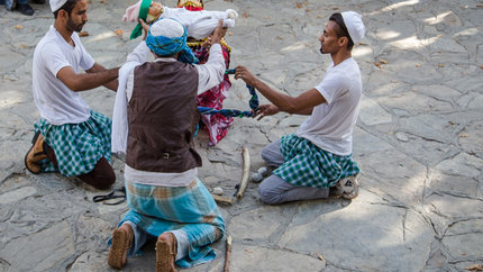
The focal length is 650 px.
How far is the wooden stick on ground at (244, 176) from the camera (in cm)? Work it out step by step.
Endpoints: (247, 147), (240, 199)
Physical size ≈ 39.6 cm
Apparent size = sqrt((247 - 240)^2 + (199 - 147)^2) = 52 px
Distance = focal length * physical size / apparent size = 650 * 39.6 / 52 = 495.0 cm
